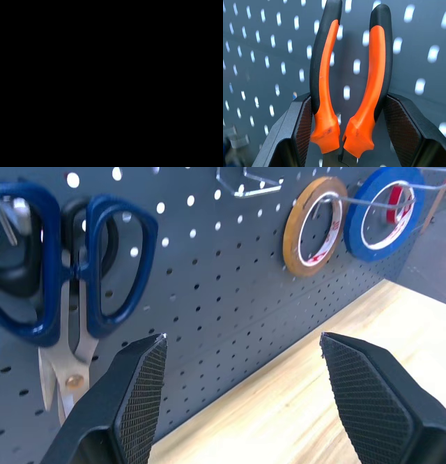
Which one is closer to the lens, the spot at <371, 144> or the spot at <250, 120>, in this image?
the spot at <371, 144>

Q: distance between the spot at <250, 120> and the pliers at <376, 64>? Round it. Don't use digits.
fifteen centimetres

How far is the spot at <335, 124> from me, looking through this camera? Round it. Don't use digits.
eight centimetres

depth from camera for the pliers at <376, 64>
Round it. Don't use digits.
eight centimetres

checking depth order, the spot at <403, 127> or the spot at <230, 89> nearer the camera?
the spot at <403, 127>

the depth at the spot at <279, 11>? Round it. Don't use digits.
fourteen centimetres

